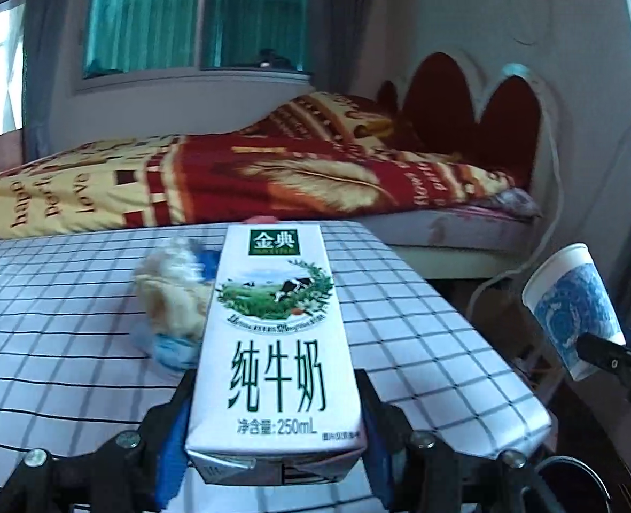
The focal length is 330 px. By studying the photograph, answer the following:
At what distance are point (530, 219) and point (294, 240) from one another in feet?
3.37

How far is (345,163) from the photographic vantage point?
2.463 ft

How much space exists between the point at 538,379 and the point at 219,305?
3.587 feet

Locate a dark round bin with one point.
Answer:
(577, 500)

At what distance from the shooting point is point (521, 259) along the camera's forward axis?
97.2cm

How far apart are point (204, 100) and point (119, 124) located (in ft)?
1.83

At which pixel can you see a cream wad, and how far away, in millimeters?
(171, 293), 231 millimeters

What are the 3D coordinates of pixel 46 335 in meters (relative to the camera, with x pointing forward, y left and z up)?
(0.252, 0.283, -0.077)

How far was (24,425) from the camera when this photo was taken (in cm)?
15.1

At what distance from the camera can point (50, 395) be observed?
0.19 meters

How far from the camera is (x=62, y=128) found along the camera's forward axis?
1.51 metres

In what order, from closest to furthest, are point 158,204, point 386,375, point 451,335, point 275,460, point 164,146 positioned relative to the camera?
point 275,460 < point 386,375 < point 451,335 < point 158,204 < point 164,146

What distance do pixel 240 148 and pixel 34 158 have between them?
1.55 metres

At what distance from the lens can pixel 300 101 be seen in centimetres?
168.2

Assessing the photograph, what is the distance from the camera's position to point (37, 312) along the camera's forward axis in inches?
11.12

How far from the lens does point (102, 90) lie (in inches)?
60.92

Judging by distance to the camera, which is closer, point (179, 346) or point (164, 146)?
point (179, 346)

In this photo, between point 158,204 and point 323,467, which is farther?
point 158,204

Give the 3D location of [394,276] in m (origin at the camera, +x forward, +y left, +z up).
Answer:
(0.455, -0.112, -0.027)
